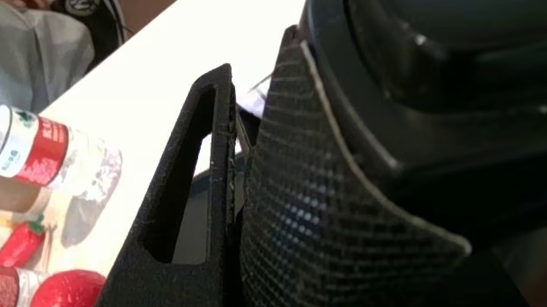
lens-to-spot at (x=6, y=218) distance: 70.8 cm
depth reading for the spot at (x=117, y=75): 64.1 cm
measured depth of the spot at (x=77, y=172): 54.0 cm
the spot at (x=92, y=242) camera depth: 56.7 cm
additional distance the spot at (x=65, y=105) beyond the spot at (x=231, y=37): 21.2 cm
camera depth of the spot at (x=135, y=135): 57.5 cm
